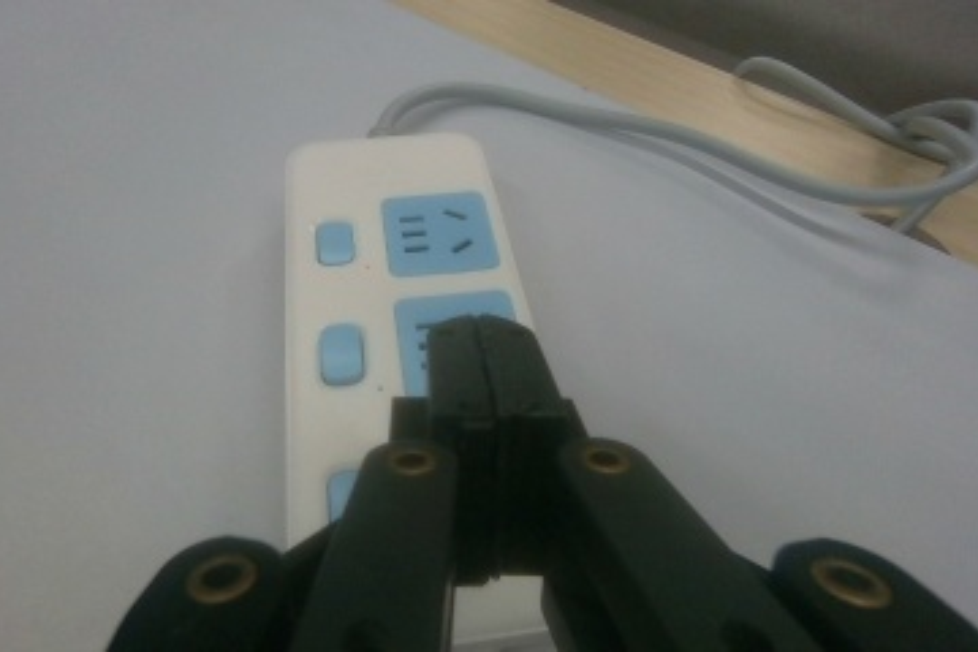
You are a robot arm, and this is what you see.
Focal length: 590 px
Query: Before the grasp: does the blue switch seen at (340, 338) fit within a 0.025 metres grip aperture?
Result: yep
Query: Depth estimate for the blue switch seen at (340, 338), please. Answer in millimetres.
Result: roughly 165 millimetres
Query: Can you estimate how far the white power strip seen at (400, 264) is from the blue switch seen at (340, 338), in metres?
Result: roughly 0.032 metres
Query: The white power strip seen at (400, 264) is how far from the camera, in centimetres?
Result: roughly 18.1 centimetres
